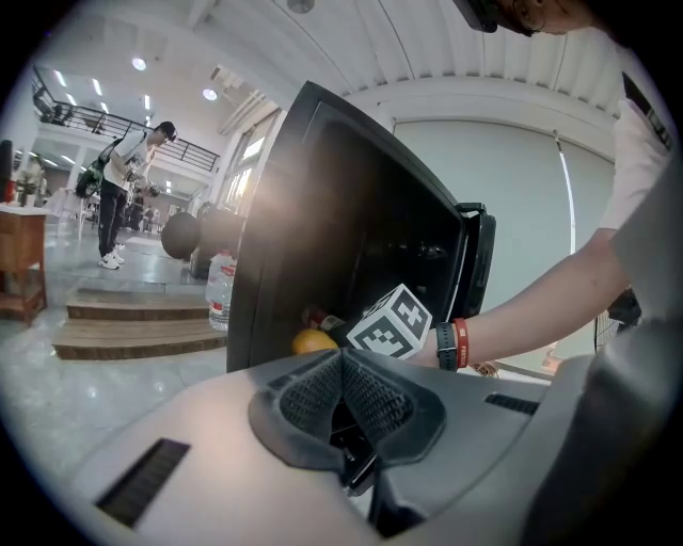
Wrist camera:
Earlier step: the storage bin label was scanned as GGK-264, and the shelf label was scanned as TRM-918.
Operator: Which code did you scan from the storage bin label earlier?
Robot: The storage bin label was scanned as GGK-264.
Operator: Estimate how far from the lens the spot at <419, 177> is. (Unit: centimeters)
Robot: approx. 20.5 centimeters
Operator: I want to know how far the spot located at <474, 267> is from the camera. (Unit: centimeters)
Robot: approx. 26.8 centimeters
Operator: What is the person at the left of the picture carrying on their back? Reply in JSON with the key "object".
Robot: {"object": "backpack"}
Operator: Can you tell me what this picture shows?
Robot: A wrist-level fisheye view shows gripper fingers in front of a dark, box-like open container, with a person's arm reaching in from the right and another person standing in a bright, high-ceilinged hall on the left.
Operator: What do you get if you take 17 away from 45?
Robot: Taking 17 away from 45 leaves 28.
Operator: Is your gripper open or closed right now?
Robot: Slightly open
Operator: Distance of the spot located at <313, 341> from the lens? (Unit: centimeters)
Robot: approx. 28.8 centimeters
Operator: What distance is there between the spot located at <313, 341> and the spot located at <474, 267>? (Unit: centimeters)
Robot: approx. 34.8 centimeters
